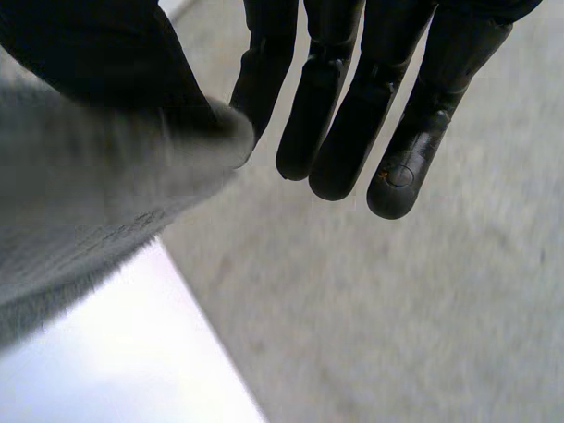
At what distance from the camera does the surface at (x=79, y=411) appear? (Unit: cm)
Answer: I'd estimate 43.4 cm.
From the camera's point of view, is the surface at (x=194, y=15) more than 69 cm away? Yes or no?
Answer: Yes.
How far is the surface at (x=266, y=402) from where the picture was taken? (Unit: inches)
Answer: It's about 29.0 in away.
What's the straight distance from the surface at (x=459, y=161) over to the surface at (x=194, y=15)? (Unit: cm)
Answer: I'd say 72.2 cm.
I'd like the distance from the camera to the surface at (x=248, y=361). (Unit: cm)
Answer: Estimated at 75.9 cm.
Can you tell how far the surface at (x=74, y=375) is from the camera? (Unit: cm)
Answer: Its depth is about 45.9 cm.
